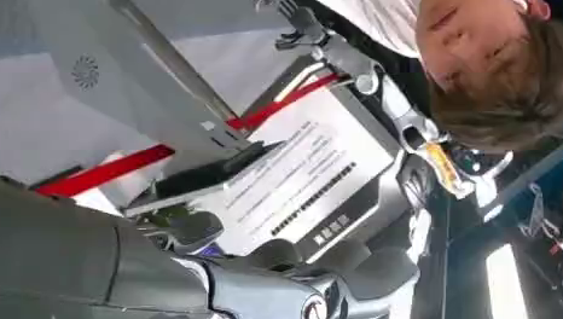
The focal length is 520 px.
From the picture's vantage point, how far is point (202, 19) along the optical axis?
10.787ft

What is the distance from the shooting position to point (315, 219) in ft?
23.678

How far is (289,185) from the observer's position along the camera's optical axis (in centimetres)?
717.5

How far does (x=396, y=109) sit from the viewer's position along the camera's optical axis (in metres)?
1.925

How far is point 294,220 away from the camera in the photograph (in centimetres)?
730.5

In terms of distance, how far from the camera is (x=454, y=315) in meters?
3.471

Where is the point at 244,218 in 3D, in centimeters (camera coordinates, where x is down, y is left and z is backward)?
(81.7, 51.9, -750.6)

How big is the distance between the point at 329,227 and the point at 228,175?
596.5cm

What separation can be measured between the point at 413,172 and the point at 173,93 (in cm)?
346.0

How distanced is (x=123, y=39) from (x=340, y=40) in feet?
2.656

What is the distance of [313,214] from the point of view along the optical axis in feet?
23.648

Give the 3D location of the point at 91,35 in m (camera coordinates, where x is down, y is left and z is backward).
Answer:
(-0.349, 0.535, -1.444)

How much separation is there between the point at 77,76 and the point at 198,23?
1.914 metres

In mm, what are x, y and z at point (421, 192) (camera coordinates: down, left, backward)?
(289, -1241, -4687)

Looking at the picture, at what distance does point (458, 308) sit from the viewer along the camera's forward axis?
3.536 metres

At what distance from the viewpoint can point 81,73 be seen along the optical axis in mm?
1481
